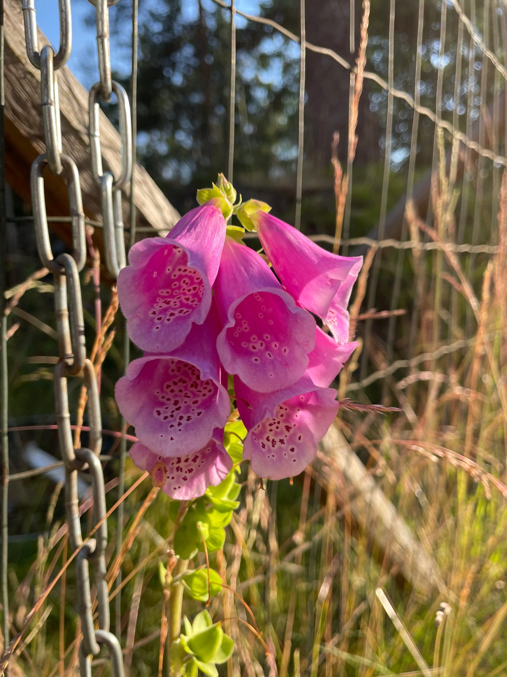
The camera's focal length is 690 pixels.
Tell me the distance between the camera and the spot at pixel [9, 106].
About 0.261m.
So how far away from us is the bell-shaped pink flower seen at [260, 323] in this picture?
About 0.215m.
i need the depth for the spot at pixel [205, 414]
About 0.199m.
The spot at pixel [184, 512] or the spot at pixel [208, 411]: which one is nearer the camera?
The spot at pixel [208, 411].
